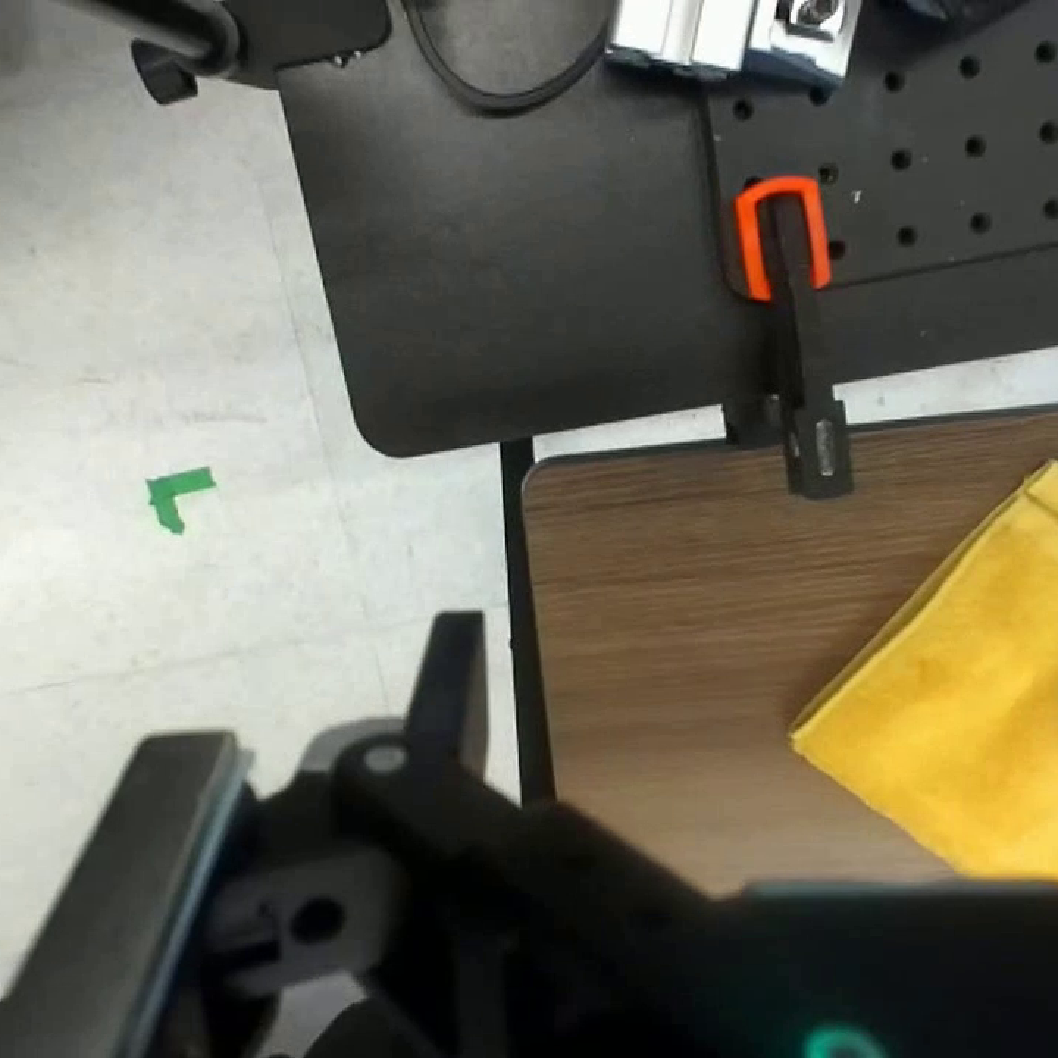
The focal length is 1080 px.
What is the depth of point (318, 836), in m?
0.11
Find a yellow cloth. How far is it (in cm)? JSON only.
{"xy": [930, 729], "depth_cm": 50.9}
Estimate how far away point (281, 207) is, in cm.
113.9
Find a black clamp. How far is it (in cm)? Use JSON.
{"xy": [794, 420], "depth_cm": 36.2}
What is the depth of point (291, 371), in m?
1.20
